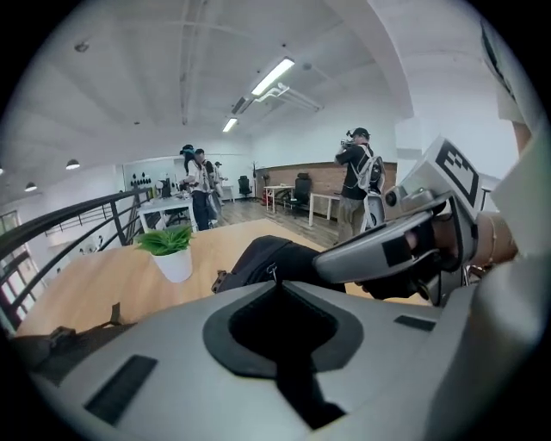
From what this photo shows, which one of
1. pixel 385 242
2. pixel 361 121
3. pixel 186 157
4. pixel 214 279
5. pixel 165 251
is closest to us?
pixel 385 242

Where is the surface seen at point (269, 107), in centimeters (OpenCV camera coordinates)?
(-17.4, -319.7, 304.5)

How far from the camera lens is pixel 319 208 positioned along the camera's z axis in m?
3.23

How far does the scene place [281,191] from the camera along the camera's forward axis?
12.659 feet

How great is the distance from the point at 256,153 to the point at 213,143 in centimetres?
174.2

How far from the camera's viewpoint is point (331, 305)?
6.1 cm

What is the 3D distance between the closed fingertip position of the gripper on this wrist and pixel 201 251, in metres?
0.45

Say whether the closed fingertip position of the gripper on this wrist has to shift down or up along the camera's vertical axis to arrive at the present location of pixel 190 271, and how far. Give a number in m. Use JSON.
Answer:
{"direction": "down", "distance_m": 0.097}

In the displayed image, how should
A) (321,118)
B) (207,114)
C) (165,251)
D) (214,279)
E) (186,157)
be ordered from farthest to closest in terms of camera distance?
(207,114), (321,118), (186,157), (214,279), (165,251)

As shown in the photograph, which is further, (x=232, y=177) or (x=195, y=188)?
(x=232, y=177)

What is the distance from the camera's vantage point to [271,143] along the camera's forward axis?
160.49 inches

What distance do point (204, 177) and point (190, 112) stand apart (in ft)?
10.71

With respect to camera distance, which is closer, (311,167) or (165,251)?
(165,251)

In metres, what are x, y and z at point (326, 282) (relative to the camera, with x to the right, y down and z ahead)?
(0.042, 0.054, 0.098)

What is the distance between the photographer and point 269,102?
2.83 m

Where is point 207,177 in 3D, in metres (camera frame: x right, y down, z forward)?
(-1.112, -0.659, 1.903)

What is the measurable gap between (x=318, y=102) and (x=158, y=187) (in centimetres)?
394.2

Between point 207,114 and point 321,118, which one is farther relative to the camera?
point 207,114

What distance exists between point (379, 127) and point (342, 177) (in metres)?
1.24

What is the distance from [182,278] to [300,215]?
334.2 centimetres

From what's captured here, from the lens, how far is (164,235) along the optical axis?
267mm

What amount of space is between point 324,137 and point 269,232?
9.780 feet

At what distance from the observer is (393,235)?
7.0cm

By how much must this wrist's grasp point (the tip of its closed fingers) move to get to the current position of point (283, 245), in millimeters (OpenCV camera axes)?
(-1, -28, 9)

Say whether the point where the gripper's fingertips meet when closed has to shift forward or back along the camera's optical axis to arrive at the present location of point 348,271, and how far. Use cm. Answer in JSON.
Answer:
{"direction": "back", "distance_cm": 2.4}

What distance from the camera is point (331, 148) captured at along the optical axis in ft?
8.27

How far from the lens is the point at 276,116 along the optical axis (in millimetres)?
3533
